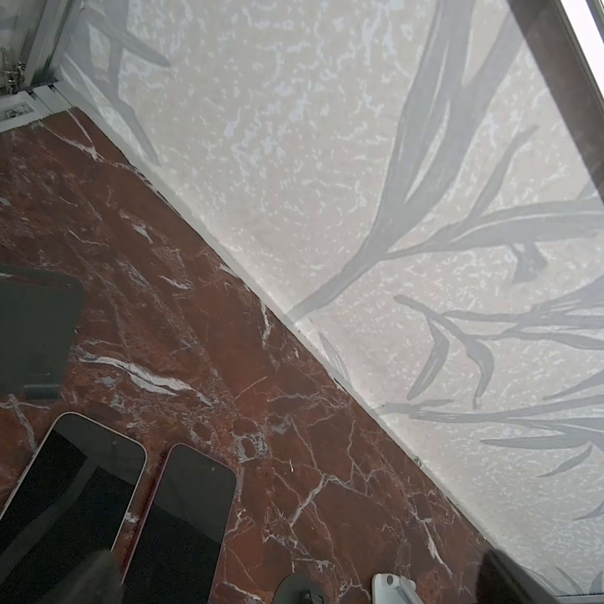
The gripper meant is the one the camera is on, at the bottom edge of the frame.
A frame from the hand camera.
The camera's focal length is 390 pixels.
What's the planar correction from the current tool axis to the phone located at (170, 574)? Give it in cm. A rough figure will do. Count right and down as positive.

-9, 18

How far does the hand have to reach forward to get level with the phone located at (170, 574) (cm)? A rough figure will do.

13

